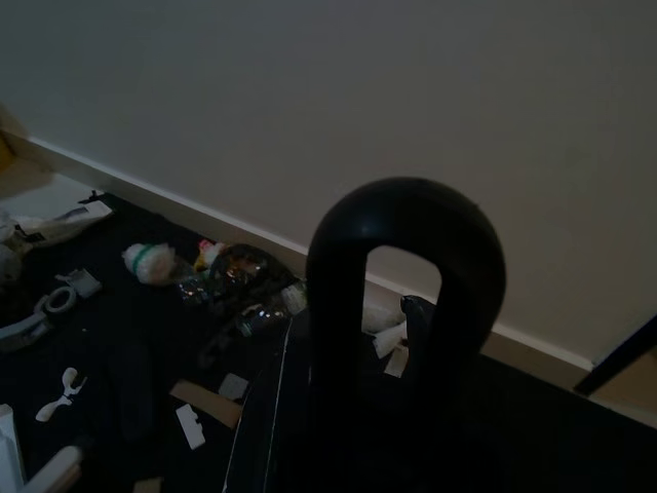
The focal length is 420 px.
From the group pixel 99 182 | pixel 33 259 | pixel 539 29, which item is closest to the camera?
pixel 539 29

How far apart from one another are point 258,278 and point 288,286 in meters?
0.057

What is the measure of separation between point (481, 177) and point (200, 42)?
0.396 m

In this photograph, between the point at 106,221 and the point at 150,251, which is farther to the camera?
the point at 106,221

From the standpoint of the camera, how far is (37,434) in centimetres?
59.6

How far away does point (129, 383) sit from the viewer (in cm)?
62.6

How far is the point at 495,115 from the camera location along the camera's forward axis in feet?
1.411

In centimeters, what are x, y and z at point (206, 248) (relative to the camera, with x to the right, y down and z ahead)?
(-21.9, 1.2, 78.1)

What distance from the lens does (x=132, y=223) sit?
2.849ft

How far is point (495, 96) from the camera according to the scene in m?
0.417

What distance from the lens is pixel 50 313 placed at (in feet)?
2.340

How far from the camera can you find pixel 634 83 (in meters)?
0.357

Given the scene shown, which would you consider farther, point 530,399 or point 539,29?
point 530,399

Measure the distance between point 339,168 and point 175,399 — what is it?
417 mm

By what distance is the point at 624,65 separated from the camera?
13.88 inches

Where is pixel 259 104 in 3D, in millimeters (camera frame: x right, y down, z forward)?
(-89, -186, 568)

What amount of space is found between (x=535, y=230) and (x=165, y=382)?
0.565m

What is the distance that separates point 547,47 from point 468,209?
0.378m

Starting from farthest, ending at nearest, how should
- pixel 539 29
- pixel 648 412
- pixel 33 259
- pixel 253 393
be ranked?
pixel 33 259
pixel 648 412
pixel 539 29
pixel 253 393

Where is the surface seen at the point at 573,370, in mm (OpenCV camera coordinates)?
(362, 187, 602)

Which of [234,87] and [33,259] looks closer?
[234,87]

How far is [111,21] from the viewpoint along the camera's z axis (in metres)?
0.598

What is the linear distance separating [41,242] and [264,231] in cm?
44.8
